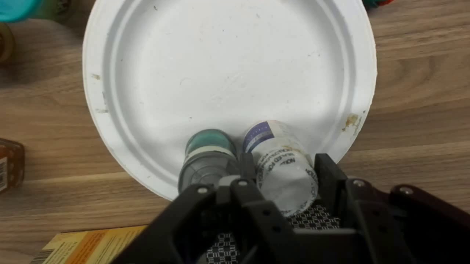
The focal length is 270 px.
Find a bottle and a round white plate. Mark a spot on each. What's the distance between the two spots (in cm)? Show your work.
Bottle: at (12, 149), depth ≈ 23.3 cm
Round white plate: at (199, 64), depth ≈ 22.0 cm
Difference across the image ≈ 17.8 cm
Depth difference = 23.3 - 22.0 = 1.3 cm
Straight-line distance = sqrt(difference across the image^2 + depth difference^2) = sqrt(17.8^2 + 1.3^2) = 17.8 cm
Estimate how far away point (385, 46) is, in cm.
21.7
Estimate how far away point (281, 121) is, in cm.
23.2
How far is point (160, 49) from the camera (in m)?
0.217
